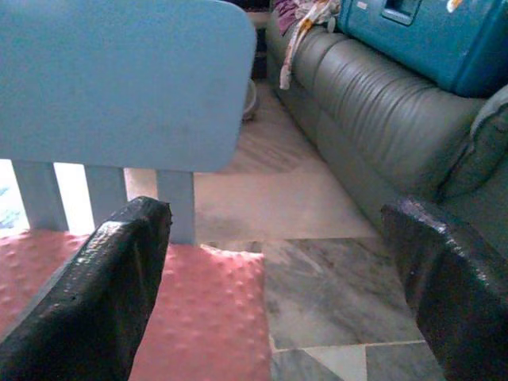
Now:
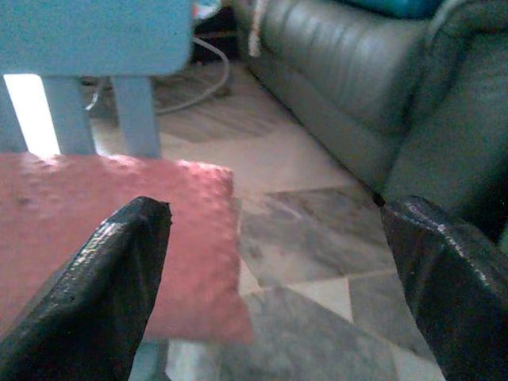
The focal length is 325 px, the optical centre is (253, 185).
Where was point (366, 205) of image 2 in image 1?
[387, 262]
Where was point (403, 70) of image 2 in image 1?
[444, 148]
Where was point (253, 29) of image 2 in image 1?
[285, 64]
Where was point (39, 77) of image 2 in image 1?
[83, 166]
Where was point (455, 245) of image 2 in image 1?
on the gripper
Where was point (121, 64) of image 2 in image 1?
[166, 161]
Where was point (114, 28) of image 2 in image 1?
[163, 129]
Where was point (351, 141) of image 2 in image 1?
[378, 199]
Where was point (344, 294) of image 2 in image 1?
[360, 364]
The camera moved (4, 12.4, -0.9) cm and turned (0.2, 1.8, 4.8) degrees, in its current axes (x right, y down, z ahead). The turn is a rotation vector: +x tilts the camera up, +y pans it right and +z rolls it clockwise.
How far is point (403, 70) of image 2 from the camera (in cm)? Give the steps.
In image 1: (444, 148)
Lens distortion: small
With the camera's turn undone = (444, 148) rotated by (-0.2, -1.8, -4.8) degrees = (427, 135)
Disparity in y = 135 - 70 = 65 px
Pixels from centre = 135 - 185 = -50 px
Depth = (focal length · move down - pixels from centre · move ahead) / disparity = (325 · 12.4 - (-50) · (-0.9)) / 65 = (4030 - 45) / 65 = 3985 / 65 = 61.3 cm
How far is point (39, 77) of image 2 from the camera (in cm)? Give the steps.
In image 1: (83, 166)
Lens distortion: small
With the camera's turn undone = (83, 166) rotated by (-0.2, -1.8, -4.8) degrees = (69, 182)
Disparity in y = 182 - 77 = 105 px
Pixels from centre = 182 - 185 = -3 px
Depth = (focal length · move down - pixels from centre · move ahead) / disparity = (325 · 12.4 - (-3) · (-0.9)) / 105 = (4030 - 2.7) / 105 = 4027.3 / 105 = 38.4 cm
